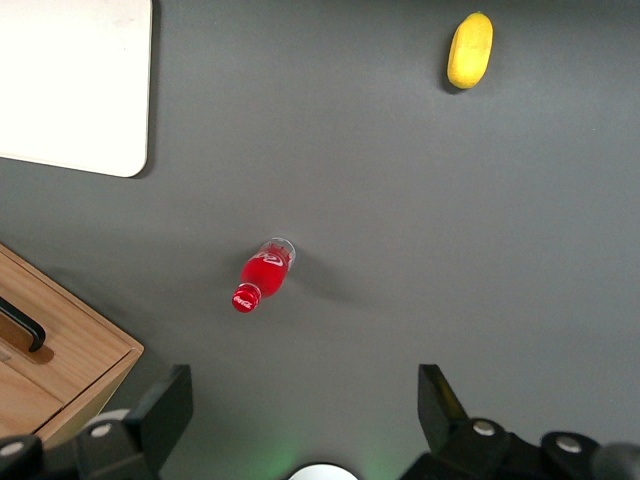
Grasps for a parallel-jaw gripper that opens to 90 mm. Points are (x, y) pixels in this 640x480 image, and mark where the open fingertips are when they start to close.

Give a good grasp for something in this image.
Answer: [[232, 280], [268, 303]]

